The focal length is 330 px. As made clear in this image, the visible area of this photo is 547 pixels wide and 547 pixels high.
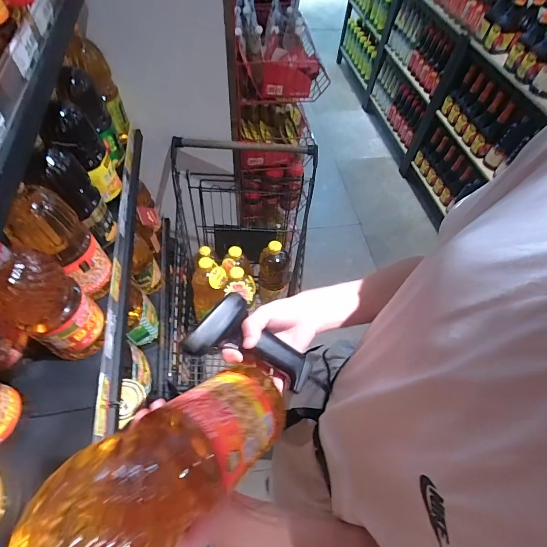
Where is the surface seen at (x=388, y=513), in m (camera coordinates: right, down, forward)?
(0.102, 0.213, 0.292)

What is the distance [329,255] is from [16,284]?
60.29 inches

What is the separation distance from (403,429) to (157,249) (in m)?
1.050

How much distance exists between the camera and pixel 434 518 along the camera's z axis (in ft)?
0.768

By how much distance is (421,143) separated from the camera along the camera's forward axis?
6.046ft

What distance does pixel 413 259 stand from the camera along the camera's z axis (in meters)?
0.474

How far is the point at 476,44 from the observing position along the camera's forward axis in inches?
52.34

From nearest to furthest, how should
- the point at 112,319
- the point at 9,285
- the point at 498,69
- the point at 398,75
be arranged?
the point at 9,285, the point at 112,319, the point at 498,69, the point at 398,75

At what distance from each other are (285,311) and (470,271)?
0.222 metres

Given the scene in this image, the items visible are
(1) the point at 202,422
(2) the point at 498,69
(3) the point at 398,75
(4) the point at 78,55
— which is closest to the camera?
(1) the point at 202,422

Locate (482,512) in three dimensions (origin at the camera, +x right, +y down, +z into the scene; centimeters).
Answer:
(12.8, 14.6, 20.1)

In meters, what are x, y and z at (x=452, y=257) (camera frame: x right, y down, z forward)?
(0.162, -0.014, 0.296)

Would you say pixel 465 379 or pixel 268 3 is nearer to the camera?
pixel 465 379

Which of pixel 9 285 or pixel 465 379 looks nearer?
pixel 465 379

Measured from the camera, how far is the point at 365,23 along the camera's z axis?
6.990 ft

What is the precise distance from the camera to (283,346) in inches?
16.67

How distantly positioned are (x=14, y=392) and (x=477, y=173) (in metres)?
1.889

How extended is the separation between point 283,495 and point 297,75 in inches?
39.57

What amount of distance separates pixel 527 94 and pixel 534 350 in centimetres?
155.2

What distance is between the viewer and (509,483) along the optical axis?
19.1 cm

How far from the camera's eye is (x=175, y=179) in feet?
3.320

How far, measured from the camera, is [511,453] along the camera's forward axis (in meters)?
0.194

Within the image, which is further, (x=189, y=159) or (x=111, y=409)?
(x=189, y=159)
